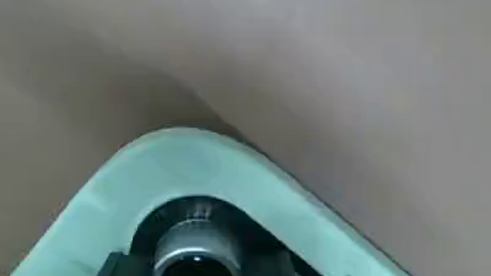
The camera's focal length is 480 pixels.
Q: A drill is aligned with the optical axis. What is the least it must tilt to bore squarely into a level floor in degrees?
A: 11 deg.
